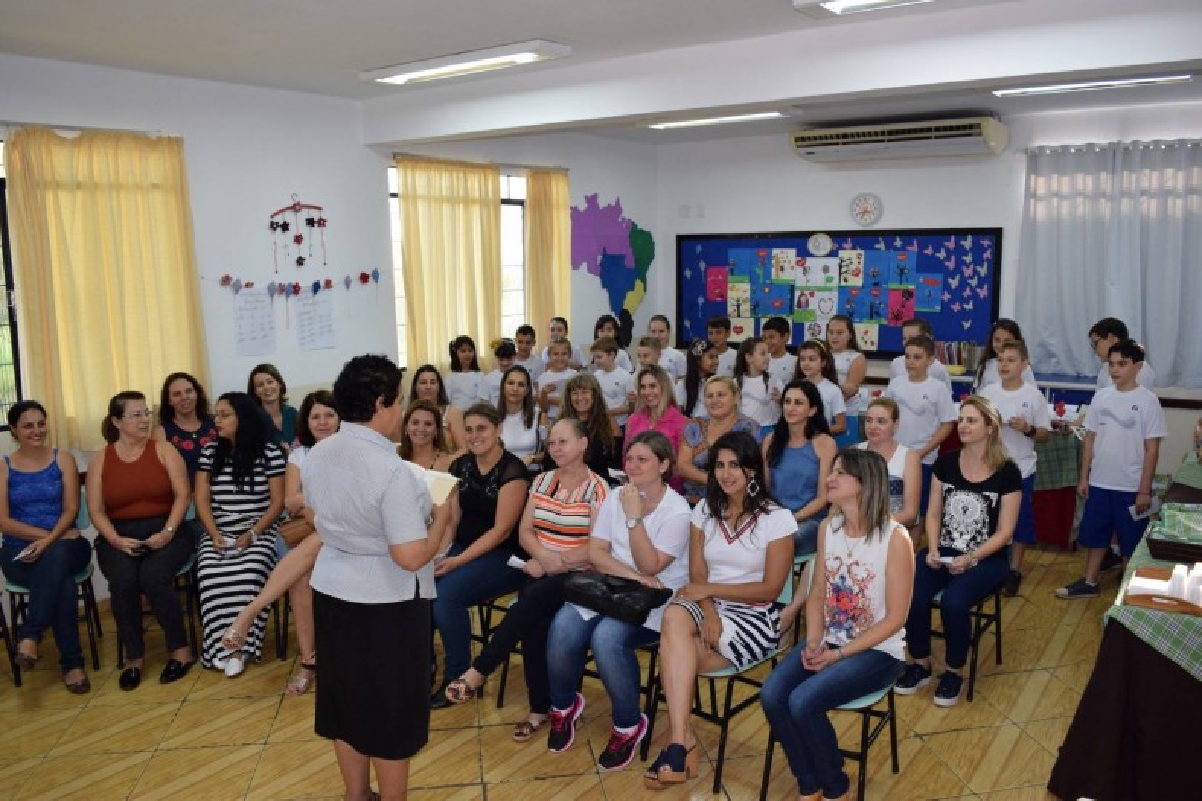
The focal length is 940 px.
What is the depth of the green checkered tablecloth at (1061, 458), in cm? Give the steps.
Edge pixels: (1054, 432), (1054, 490)
True span ~ 34.7 cm
Apparent span = 490 - 432 = 58 px
Depth = focal length * true span / apparent span = 940 * 34.7 / 58 = 562.4 cm
